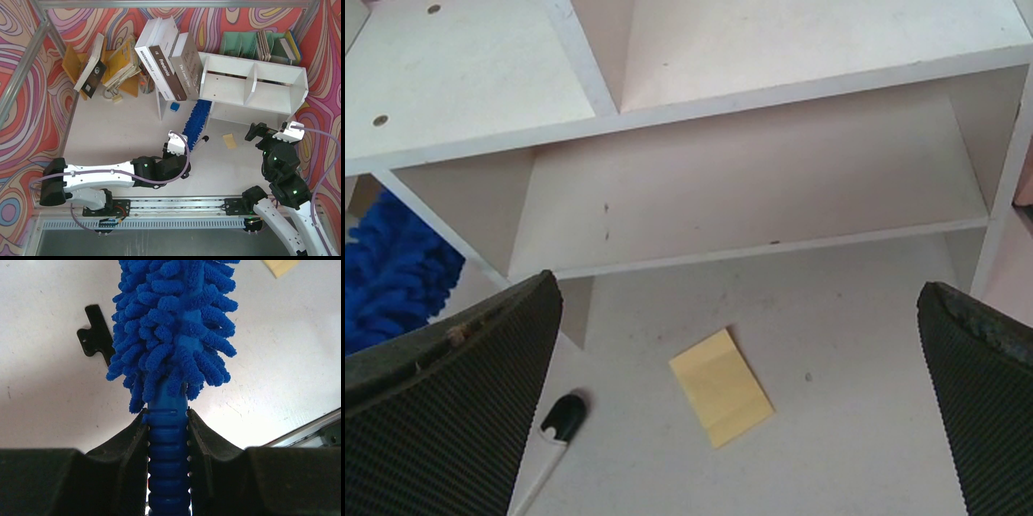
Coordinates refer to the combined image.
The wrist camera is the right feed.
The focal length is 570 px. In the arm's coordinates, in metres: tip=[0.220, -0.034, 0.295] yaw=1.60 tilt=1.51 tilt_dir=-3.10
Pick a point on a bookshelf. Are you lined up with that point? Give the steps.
Bookshelf: at (789, 14)
Going straight down, the gripper lands at: (829, 504)
Gap right in the image ~ 0.015 m (measured parallel to the ground, though from here the point appears left of the landing spot)
Gap up in the image ~ 0.171 m
Image right, in the arm's axes = (cos(yaw), sin(yaw)) = (cos(1.60), sin(1.60)) = (-0.029, 1.000)
Image up, in the arm's axes = (-sin(yaw), cos(yaw)) = (-1.000, -0.029)
Move = gap right * image right + gap up * image up = 0.015 * (-0.029, 1.000) + 0.171 * (-1.000, -0.029) = (-0.171, 0.010) m
Goal = tip + move = (0.220, -0.034) + (-0.171, 0.010) = (0.049, -0.024) m
Length of the move = sqrt((-0.171)**2 + 0.010**2) = 0.171 m
Lined up (within 0.02 m)? 0.171 >= 0.02, so no
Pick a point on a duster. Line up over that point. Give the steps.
Duster: at (370, 283)
Going straight down, the gripper lands at: (829, 504)
Gap right in the image ~ -0.236 m
Gap up in the image ~ 0.085 m
Image right, in the arm's axes = (cos(yaw), sin(yaw)) = (cos(1.60), sin(1.60)) = (-0.029, 1.000)
Image up, in the arm's axes = (-sin(yaw), cos(yaw)) = (-1.000, -0.029)
Move = gap right * image right + gap up * image up = -0.236 * (-0.029, 1.000) + 0.085 * (-1.000, -0.029) = (-0.078, -0.238) m
Goal = tip + move = (0.220, -0.034) + (-0.078, -0.238) = (0.142, -0.272) m
Length of the move = sqrt((-0.078)**2 + (-0.238)**2) = 0.250 m
Lined up before moving (within 0.02 m)? 0.250 >= 0.02, so no
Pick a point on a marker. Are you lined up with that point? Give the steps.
Marker: at (560, 418)
Going straight down, the gripper lands at: (829, 504)
Gap right in the image ~ -0.196 m
Gap up in the image ~ 0.061 m
Image right, in the arm's axes = (cos(yaw), sin(yaw)) = (cos(1.60), sin(1.60)) = (-0.029, 1.000)
Image up, in the arm's axes = (-sin(yaw), cos(yaw)) = (-1.000, -0.029)
Move = gap right * image right + gap up * image up = -0.196 * (-0.029, 1.000) + 0.061 * (-1.000, -0.029) = (-0.055, -0.198) m
Goal = tip + move = (0.220, -0.034) + (-0.055, -0.198) = (0.165, -0.232) m
Length of the move = sqrt((-0.055)**2 + (-0.198)**2) = 0.205 m
Lined up (within 0.02 m)? 0.205 >= 0.02, so no
